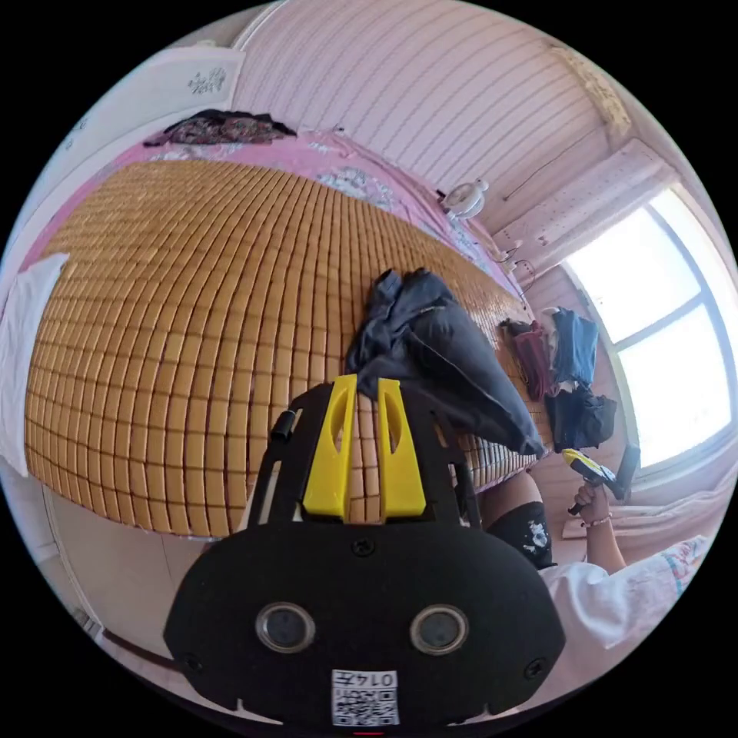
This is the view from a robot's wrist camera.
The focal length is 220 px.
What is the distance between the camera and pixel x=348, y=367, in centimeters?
About 38.2cm.
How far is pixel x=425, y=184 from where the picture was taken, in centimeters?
Close to 135.0cm.
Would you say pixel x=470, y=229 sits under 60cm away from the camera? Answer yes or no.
no
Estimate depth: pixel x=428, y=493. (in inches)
2.5in from the camera.
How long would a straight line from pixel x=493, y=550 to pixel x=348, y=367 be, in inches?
13.9in
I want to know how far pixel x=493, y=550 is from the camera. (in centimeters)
Around 4.3cm.
